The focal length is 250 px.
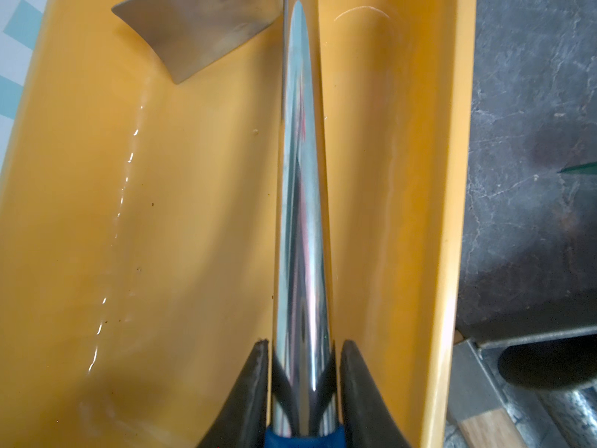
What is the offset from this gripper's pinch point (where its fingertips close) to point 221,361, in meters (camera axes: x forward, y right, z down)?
(0.084, -0.057, 0.043)

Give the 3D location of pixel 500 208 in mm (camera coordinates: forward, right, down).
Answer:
(156, 129, -9)

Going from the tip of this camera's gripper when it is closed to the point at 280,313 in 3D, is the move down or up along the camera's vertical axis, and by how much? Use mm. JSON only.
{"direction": "up", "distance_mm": 22}

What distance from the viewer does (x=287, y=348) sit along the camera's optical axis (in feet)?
0.243

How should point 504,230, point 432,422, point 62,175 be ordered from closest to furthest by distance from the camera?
1. point 432,422
2. point 504,230
3. point 62,175

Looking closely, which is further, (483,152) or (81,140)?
(81,140)

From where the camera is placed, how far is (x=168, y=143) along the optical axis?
0.209 m

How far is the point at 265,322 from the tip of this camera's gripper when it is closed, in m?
0.085

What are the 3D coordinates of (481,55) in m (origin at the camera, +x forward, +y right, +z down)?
(0.168, 0.127, -0.110)

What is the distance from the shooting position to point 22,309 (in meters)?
0.164

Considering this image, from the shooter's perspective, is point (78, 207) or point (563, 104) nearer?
point (563, 104)

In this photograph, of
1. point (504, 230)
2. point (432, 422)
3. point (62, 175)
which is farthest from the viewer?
point (62, 175)

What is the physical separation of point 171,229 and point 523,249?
0.800 ft

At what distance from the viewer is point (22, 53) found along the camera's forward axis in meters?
0.219

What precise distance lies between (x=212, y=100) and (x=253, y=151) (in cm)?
5.7

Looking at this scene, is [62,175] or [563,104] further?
[62,175]

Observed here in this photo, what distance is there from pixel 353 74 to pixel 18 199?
0.230 metres

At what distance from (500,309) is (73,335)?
292 mm

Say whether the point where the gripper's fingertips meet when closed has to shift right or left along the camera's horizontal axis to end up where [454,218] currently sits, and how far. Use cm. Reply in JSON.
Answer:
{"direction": "right", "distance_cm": 5.8}

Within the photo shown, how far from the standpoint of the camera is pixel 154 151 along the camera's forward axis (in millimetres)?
211

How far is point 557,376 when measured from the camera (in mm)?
106

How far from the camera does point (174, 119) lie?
211mm

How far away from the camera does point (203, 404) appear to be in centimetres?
18.0

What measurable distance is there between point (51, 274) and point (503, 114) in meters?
0.321

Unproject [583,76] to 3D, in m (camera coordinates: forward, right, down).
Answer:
(0.153, 0.182, -0.088)

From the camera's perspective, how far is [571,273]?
0.144m

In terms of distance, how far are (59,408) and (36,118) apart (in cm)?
18.4
